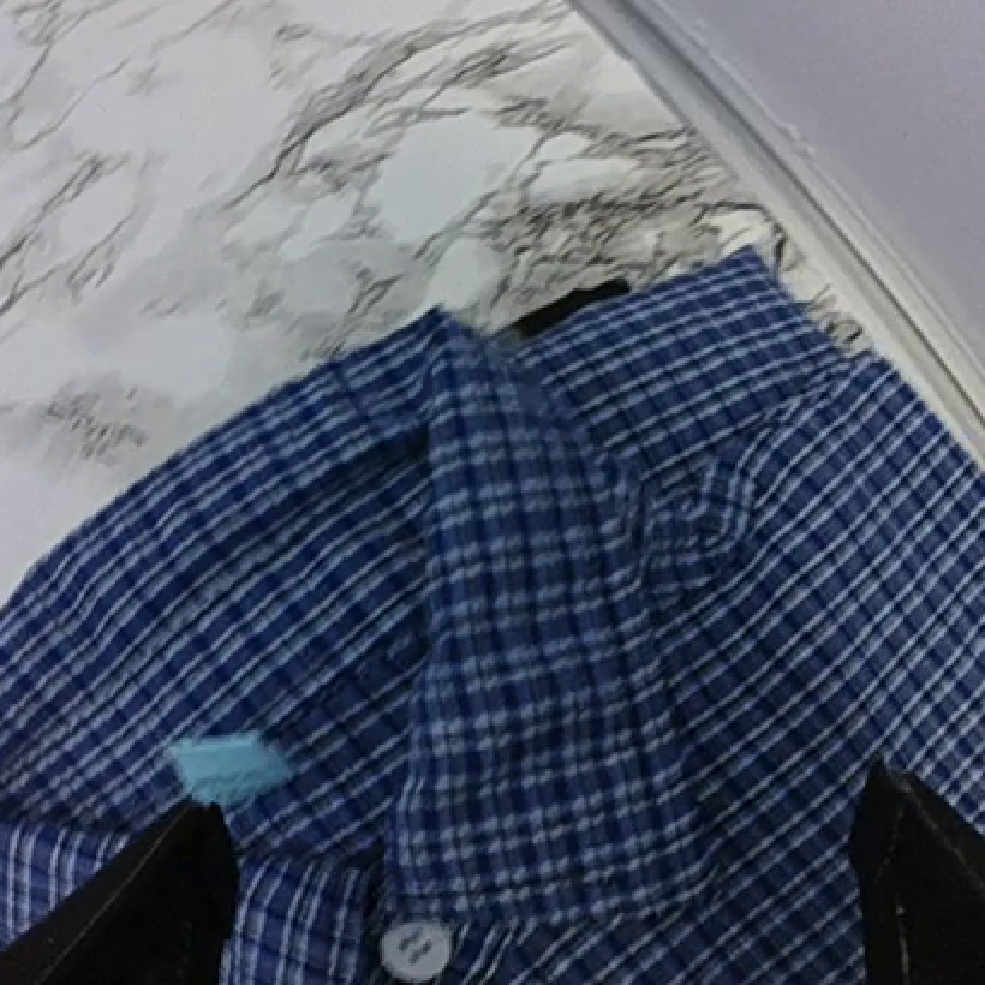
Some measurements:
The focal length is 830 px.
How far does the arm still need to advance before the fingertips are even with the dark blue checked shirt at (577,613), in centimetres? That'd be 4.9 centimetres.
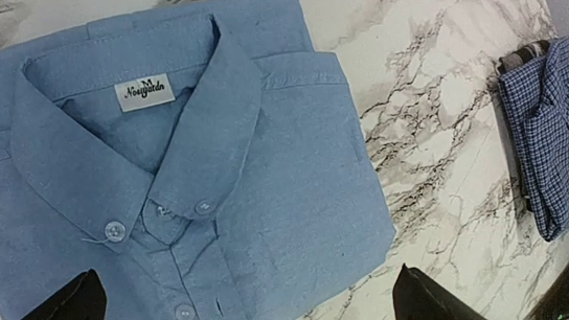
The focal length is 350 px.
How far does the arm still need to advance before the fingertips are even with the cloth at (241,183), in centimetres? That'd be 11.2 centimetres.
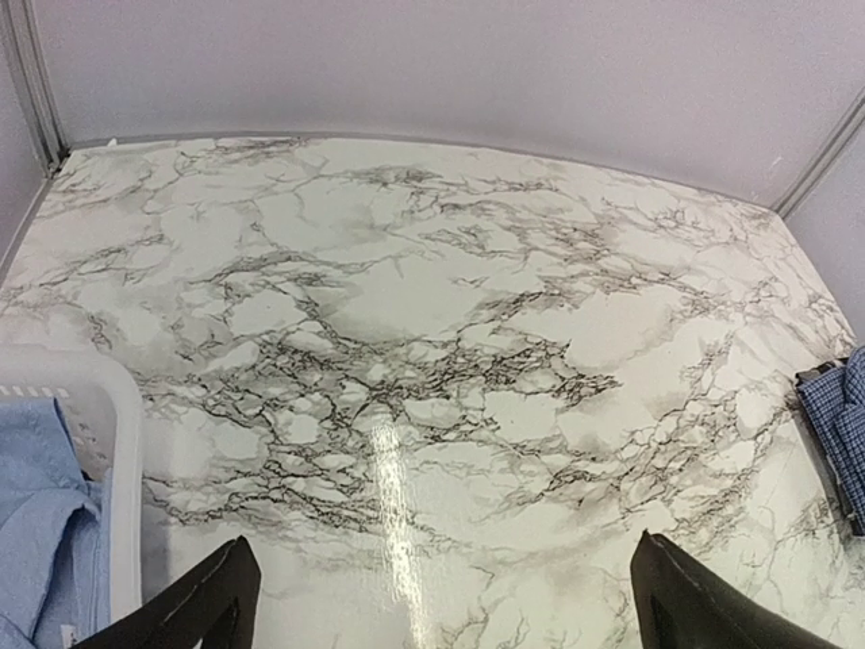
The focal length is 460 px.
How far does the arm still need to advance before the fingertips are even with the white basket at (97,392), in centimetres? That'd be 7.9 centimetres.
